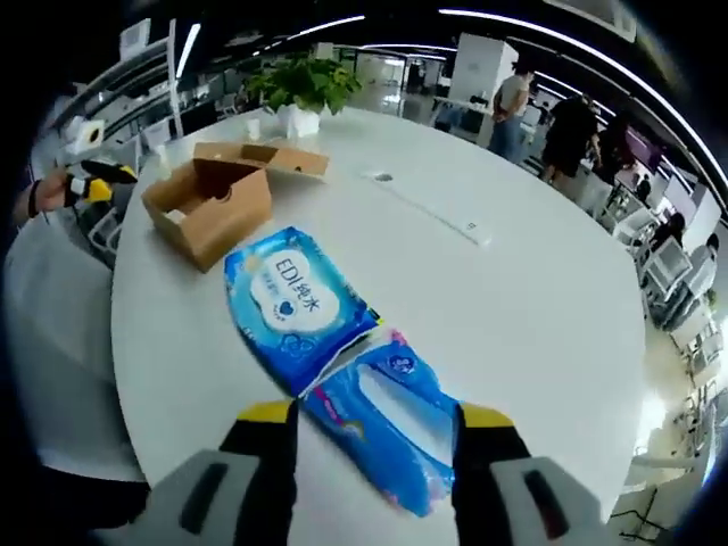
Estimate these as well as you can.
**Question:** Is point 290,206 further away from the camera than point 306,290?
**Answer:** Yes.

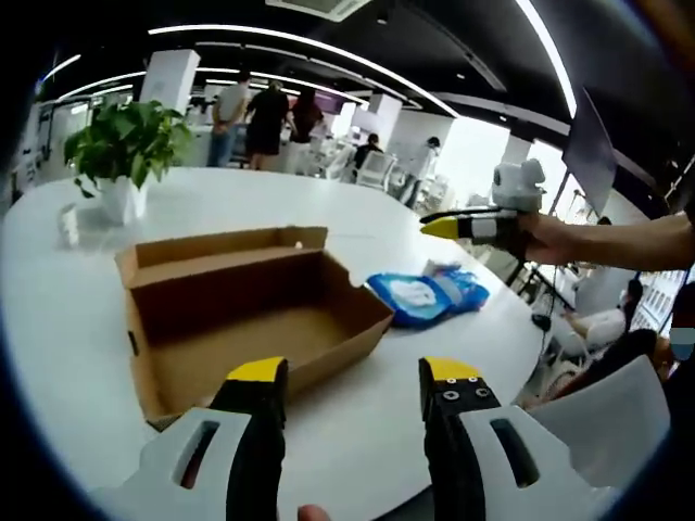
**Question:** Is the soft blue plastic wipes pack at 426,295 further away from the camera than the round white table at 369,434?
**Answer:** Yes.

